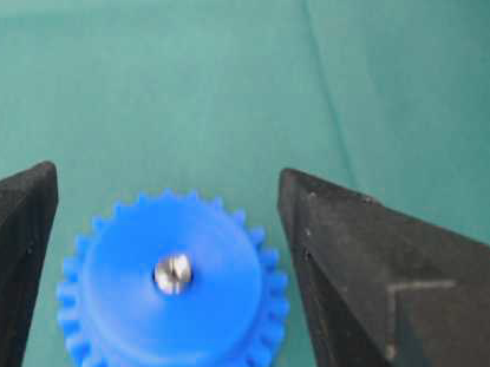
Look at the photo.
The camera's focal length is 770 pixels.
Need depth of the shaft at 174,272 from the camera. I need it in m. 0.249
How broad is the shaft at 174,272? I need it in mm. 13
